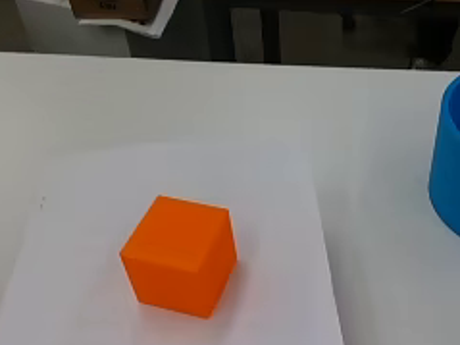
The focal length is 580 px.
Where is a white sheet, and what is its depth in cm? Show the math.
Pixel: (164, 318)
Opposite edges: (16, 266), (328, 266)
Span in the image = 328 - 16 = 312 px
Actual span ~ 21.7 cm
Distance from the camera = focal length * actual span / span in the image = 580 * 21.7 / 312 = 40.3 cm
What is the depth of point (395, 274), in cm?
51.5
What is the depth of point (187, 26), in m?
1.773
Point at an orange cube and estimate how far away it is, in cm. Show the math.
Pixel: (181, 255)
Opposite edges: (166, 307), (193, 200)
Span in the image = sqrt((193 - 166)**2 + (307 - 200)**2) = 110 px
Actual span ~ 6.9 cm
Distance from the camera = focal length * actual span / span in the image = 580 * 6.9 / 110 = 36.4 cm
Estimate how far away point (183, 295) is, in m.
0.362
